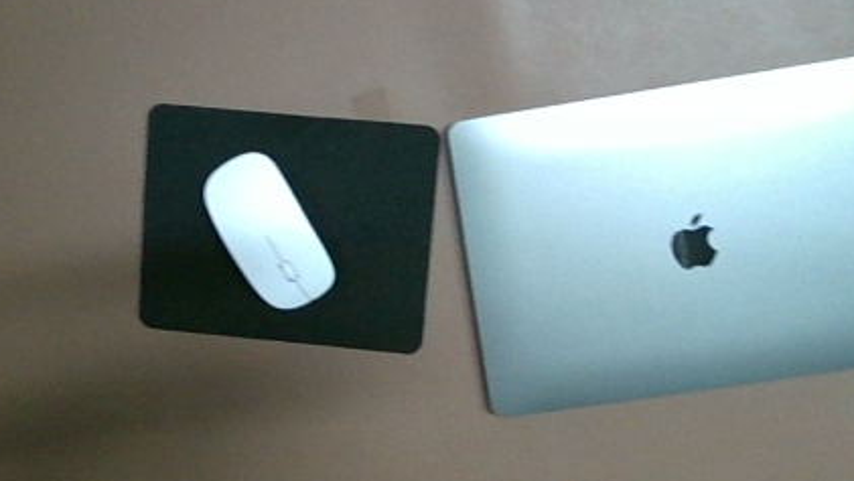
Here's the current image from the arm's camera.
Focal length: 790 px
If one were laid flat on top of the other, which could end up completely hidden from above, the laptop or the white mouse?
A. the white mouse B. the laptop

A.

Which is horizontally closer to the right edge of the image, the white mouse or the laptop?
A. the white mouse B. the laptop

B.

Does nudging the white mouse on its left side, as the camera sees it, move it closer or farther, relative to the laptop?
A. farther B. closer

B.

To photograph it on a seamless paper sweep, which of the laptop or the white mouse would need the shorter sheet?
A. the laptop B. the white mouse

B.

